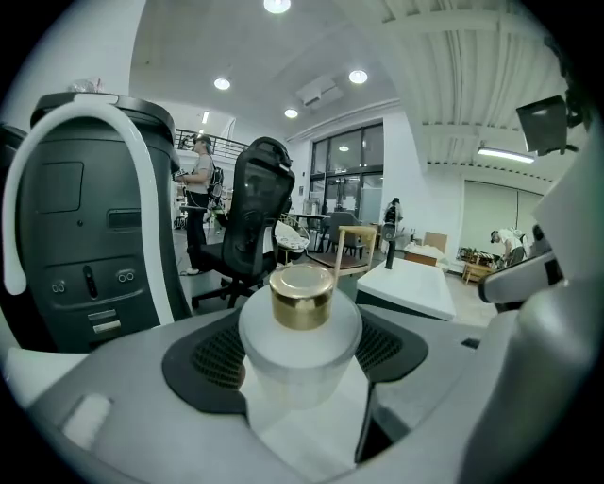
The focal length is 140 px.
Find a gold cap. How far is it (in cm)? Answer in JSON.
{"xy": [303, 287], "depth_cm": 5.4}
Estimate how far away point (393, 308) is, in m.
0.474
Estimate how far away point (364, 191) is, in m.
4.575
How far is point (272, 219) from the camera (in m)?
0.844
